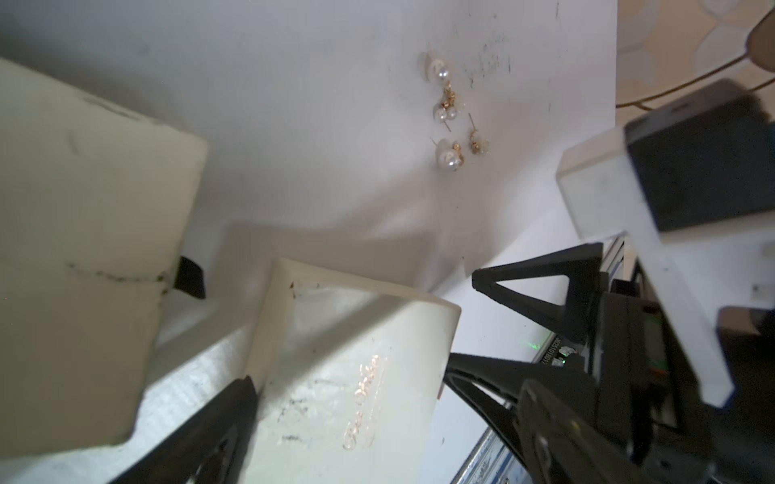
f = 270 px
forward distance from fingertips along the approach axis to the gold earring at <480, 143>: 13.4 centimetres
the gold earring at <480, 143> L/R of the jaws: Right
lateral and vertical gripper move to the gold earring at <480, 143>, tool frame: Right by 6.6 centimetres, up by 5.9 centimetres
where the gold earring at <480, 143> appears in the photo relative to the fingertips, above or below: Above
